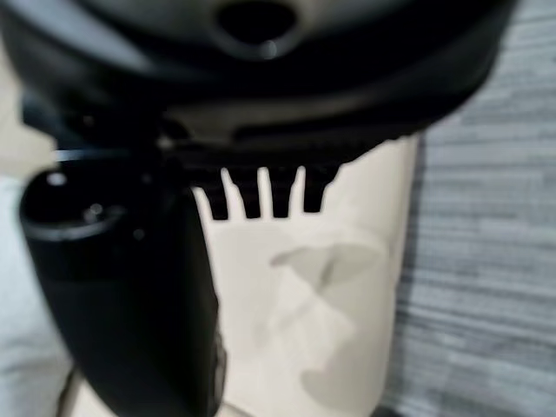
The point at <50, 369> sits 307 millimeters from the camera.
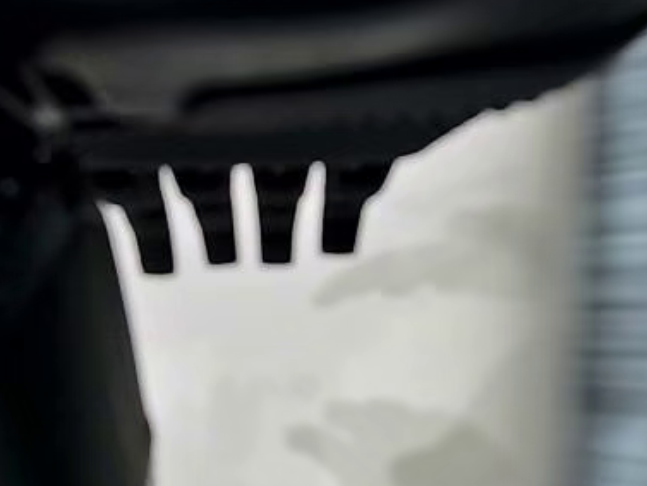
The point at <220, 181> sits 117 millimeters from the camera.
